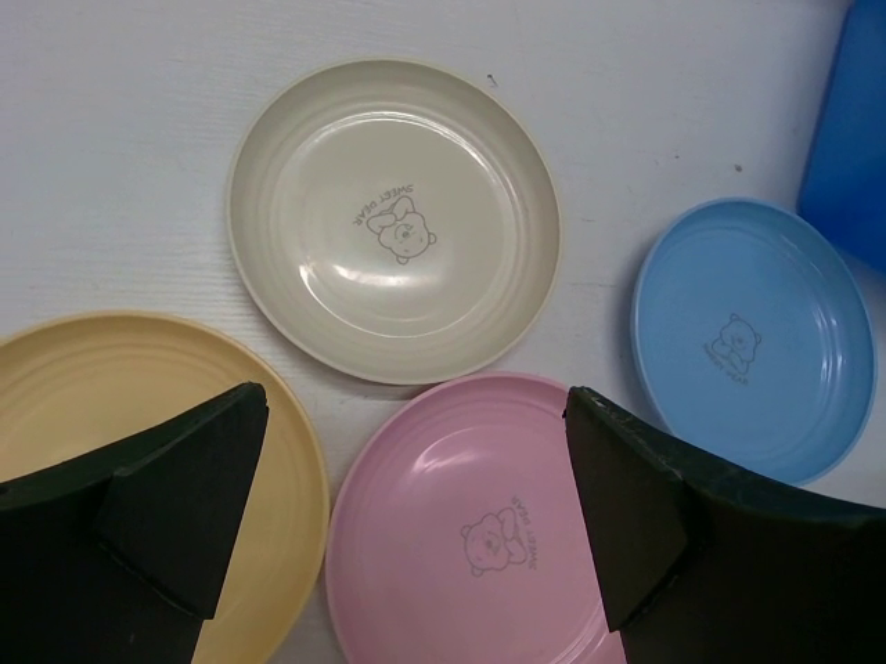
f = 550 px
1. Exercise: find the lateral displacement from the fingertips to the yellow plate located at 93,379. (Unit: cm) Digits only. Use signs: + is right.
-17.1
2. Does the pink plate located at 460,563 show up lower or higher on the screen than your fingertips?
lower
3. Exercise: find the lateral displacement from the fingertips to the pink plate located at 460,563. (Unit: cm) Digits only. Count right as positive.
+2.1
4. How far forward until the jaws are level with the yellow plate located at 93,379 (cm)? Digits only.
7.7
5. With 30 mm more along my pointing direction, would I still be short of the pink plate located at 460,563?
no
